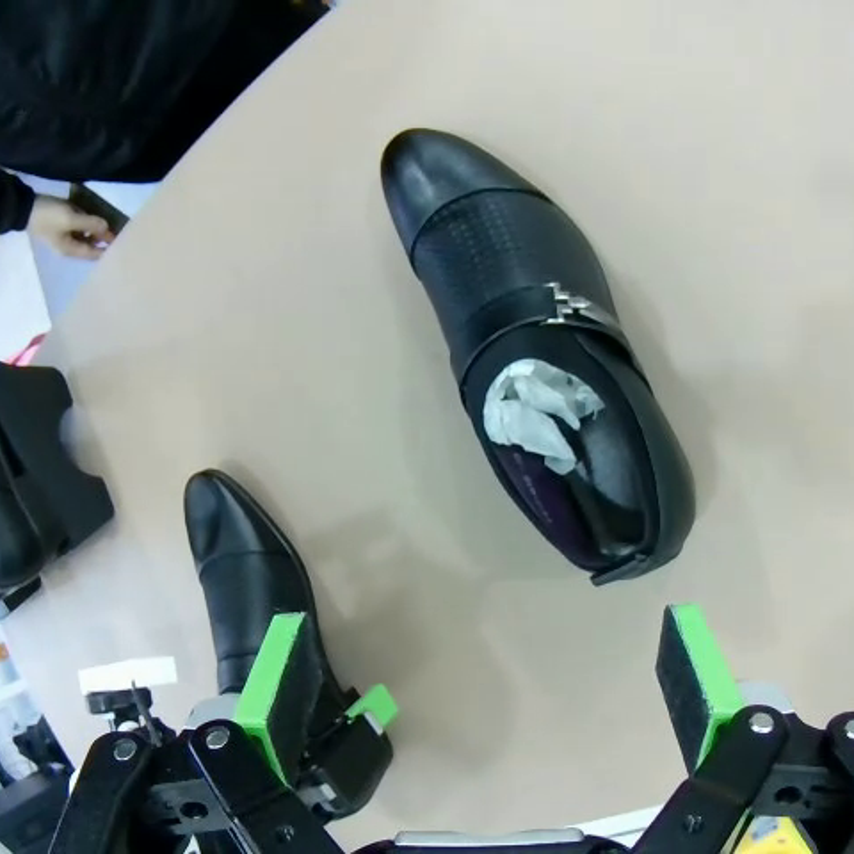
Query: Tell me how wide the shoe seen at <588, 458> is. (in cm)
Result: About 7.9 centimetres.
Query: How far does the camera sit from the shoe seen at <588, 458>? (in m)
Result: 0.280 metres.
